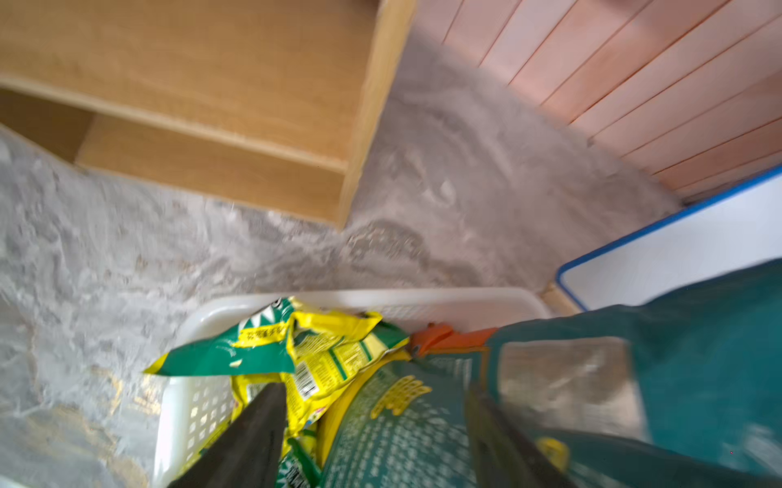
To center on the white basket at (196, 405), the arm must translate left.
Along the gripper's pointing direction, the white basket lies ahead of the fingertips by 76 mm.
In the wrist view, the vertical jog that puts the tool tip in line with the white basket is 119 mm down.
